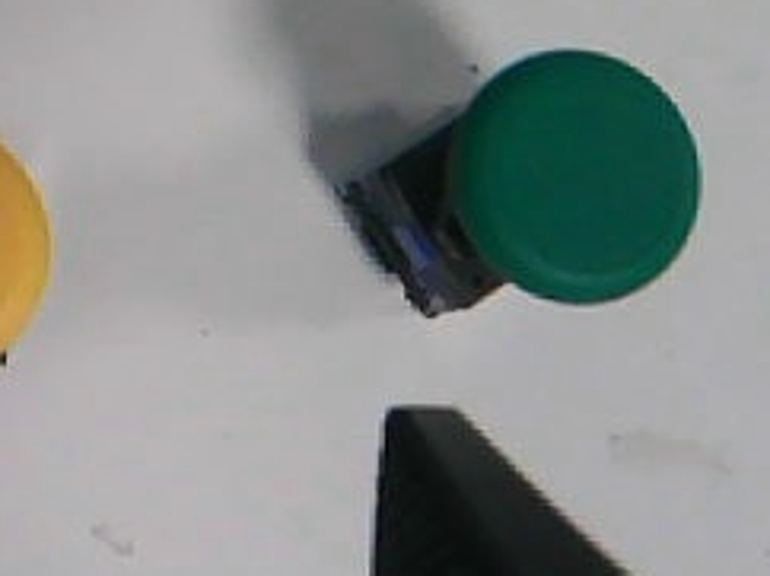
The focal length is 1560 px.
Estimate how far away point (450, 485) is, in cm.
10.3
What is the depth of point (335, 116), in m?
0.31
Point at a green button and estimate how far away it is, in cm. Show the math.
Position in the image: (574, 160)
Opposite edges: (575, 52), (575, 300)
Apparent span = 300 - 52 = 248 px
Real span ≈ 3.8 cm
Distance = focal length × real span / apparent span = 1560 × 3.8 / 248 = 23.9 cm
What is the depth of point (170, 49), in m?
0.31
